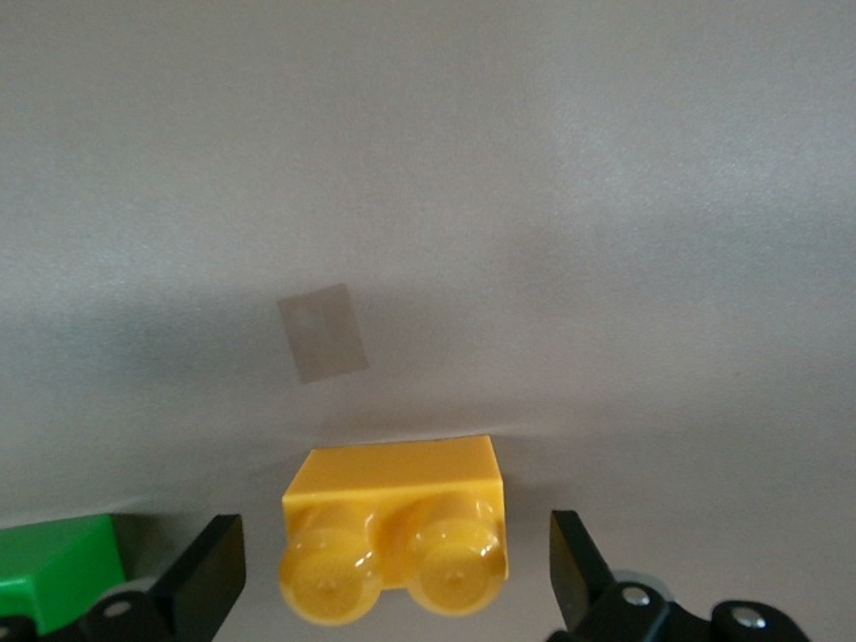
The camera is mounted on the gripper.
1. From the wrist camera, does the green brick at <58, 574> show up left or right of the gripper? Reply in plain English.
Left, I think.
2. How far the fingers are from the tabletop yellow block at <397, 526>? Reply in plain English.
The gap is 2.3 centimeters.
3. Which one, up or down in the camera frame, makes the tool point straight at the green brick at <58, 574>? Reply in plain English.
Move down in the image.
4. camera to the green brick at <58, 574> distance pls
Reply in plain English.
That's 15.4 centimeters.
